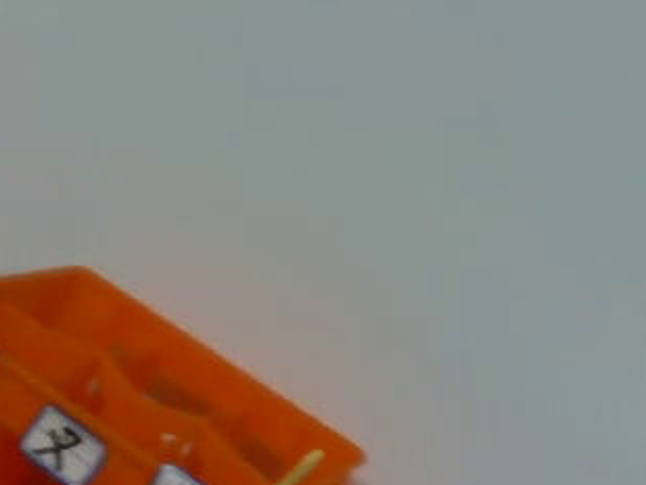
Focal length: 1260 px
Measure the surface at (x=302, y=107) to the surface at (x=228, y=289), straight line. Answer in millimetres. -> 109 mm
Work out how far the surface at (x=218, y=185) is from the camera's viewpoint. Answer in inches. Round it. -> 27 in
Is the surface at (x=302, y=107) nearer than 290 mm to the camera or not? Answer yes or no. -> no
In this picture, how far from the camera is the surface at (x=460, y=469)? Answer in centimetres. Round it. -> 66 cm
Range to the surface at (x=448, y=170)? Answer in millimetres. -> 640 mm
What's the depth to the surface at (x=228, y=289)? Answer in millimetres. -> 695 mm
